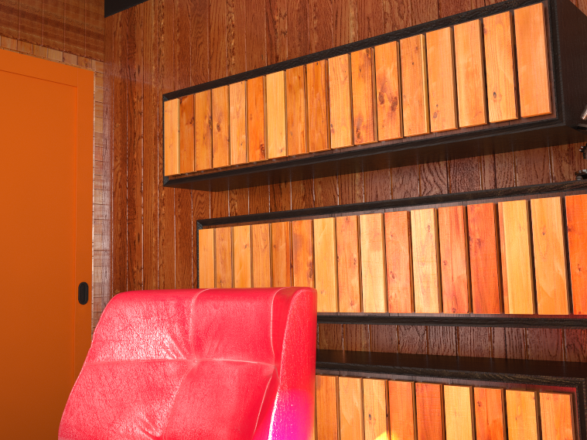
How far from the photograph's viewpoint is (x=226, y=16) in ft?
10.2

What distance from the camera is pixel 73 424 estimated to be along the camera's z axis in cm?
149

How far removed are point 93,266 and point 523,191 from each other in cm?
238

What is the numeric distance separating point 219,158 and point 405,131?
818 mm

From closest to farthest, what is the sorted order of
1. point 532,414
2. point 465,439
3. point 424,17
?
1. point 532,414
2. point 465,439
3. point 424,17

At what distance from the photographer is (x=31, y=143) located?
3.35 meters

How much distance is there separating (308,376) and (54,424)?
2471 mm

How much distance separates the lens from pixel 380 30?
2553 millimetres

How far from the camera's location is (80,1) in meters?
3.58

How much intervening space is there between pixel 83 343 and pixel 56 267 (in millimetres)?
406

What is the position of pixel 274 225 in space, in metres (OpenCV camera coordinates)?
(-0.07, 0.02, 2.43)

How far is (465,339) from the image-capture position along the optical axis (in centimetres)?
229

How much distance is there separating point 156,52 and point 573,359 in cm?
238

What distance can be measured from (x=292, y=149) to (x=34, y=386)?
71.2 inches

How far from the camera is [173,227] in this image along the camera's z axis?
3.25 metres

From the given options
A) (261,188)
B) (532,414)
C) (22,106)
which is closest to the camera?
(532,414)

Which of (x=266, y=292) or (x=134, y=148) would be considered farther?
(x=134, y=148)

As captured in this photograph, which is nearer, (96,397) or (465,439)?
(96,397)

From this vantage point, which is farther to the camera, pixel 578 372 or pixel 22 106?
pixel 22 106

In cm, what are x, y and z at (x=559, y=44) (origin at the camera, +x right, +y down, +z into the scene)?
(73, -48, 182)

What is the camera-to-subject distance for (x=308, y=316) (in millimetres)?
1286

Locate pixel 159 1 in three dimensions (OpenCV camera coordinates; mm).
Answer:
(-663, -1086, 3401)

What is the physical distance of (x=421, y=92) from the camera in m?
2.07
